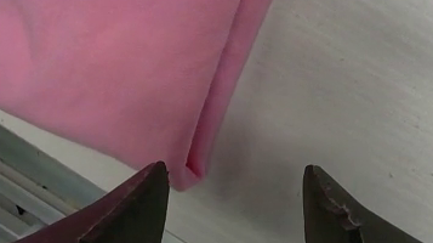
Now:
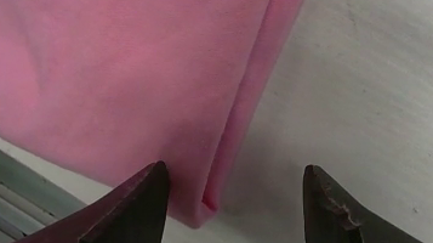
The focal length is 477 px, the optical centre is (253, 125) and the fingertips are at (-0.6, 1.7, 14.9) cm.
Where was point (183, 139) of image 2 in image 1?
[168, 104]
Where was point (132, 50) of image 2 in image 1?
[119, 17]
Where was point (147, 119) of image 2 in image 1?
[134, 84]
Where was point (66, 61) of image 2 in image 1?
[56, 29]
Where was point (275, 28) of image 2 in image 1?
out of view
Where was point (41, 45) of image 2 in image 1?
[33, 14]
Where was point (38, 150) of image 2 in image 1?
[30, 117]
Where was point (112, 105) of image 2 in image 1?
[100, 72]
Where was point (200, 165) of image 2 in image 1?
[184, 130]
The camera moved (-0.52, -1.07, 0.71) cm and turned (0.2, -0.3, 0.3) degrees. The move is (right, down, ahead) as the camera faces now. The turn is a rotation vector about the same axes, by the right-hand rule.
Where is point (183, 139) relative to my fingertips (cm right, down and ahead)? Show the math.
Same point in image 1: (168, 104)
Lens distortion: small
Corrected for the turn = (168, 104) rotated by (-0.2, 0.3, -0.3) degrees = (170, 106)
Disparity in y = 106 - 139 = -33 px
Pixels from centre = 106 - 125 = -19 px
Depth = (focal length * move down - pixels from centre * move ahead) / disparity = (477 * (-1.07) - (-19) * 0.71) / (-33) = (-510.39 - (-13.49)) / (-33) = -496.9 / (-33) = 15.1 cm
Right of the camera = (x - centre x) * depth / focal length = (183 - 253) * 15.1 / 477 = -2.2 cm
Down from the camera = (y - centre y) * depth / focal length = (139 - 125) * 15.1 / 477 = 0.4 cm
Offset = (right, down, depth) - fingertips = (-2.2, 0.4, 15.1) - (-0.6, 1.7, 14.9) = (-1.6, -1.3, 0.2) cm
Between the fingers? maybe
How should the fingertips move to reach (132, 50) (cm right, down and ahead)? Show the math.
Same point in image 1: (119, 17)
Lens distortion: small
Corrected for the turn = (119, 17) rotated by (-0.2, 0.3, -0.3) degrees = (121, 20)
Disparity in y = 20 - 50 = -30 px
Pixels from centre = 20 - 125 = -105 px
Depth = (focal length * move down - pixels from centre * move ahead) / disparity = (477 * (-1.07) - (-105) * 0.71) / (-30) = (-510.39 - (-74.55)) / (-30) = -435.84 / (-30) = 14.5 cm
Right of the camera = (x - centre x) * depth / focal length = (132 - 253) * 14.5 / 477 = -3.7 cm
Down from the camera = (y - centre y) * depth / focal length = (50 - 125) * 14.5 / 477 = -2.3 cm
Offset = (right, down, depth) - fingertips = (-3.7, -2.3, 14.5) - (-0.6, 1.7, 14.9) = (-3.1, -4.0, -0.4) cm
Between the fingers? no
